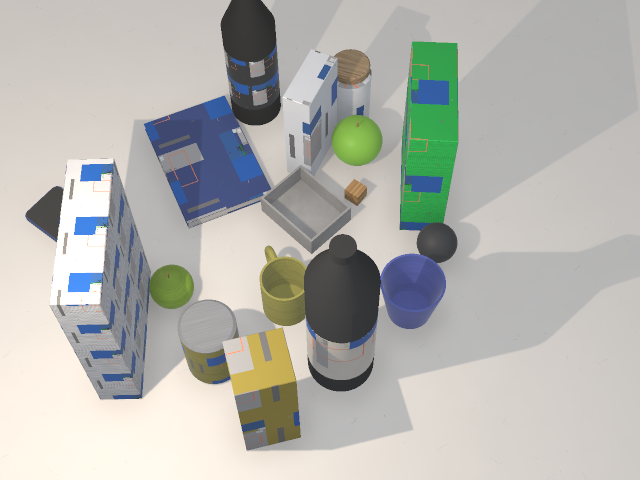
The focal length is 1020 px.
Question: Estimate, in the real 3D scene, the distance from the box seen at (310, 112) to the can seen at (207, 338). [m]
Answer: 0.34

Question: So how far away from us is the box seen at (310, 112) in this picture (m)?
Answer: 1.37

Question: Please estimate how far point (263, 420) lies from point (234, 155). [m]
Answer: 0.45

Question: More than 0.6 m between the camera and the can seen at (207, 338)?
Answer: Yes

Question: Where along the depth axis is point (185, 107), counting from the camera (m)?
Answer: 1.58

